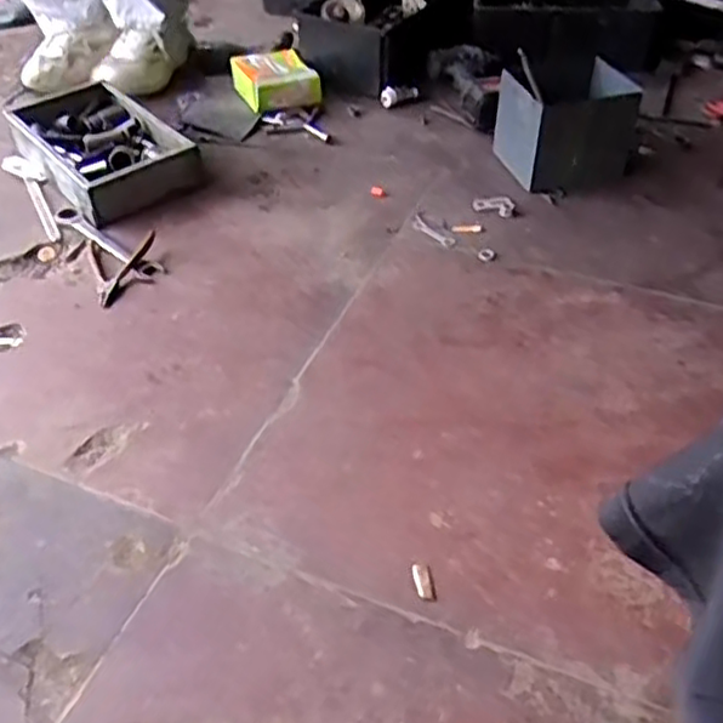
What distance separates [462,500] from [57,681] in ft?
1.40

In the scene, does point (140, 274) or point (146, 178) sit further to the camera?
point (146, 178)

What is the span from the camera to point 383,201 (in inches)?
49.27

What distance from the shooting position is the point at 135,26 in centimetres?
149.8

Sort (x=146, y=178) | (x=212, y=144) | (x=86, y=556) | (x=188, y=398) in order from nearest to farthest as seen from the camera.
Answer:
(x=86, y=556)
(x=188, y=398)
(x=146, y=178)
(x=212, y=144)

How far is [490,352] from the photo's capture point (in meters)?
1.00

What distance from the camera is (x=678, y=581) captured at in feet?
1.37

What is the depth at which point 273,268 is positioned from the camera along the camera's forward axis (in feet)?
3.75

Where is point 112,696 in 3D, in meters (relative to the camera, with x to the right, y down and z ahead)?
(-0.217, 0.292, 0.672)

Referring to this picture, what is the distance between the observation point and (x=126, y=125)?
1338mm

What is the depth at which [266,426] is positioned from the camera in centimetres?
90.9

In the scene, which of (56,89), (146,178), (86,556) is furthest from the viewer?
(56,89)

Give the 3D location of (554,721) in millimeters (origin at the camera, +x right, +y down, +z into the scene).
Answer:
(164, 305, 655)

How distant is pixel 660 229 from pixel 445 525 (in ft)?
2.06

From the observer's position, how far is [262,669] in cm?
69.3

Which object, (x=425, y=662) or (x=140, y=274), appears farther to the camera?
(x=140, y=274)

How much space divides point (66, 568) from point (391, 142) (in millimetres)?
933

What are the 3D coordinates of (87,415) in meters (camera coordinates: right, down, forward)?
(-0.326, 0.064, 0.920)

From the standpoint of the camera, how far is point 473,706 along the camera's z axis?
0.67 meters

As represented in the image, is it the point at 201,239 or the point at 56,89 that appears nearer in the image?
the point at 201,239

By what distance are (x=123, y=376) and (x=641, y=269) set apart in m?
0.72

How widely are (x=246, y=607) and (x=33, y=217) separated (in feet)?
2.55

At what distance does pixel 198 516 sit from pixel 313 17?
1072mm
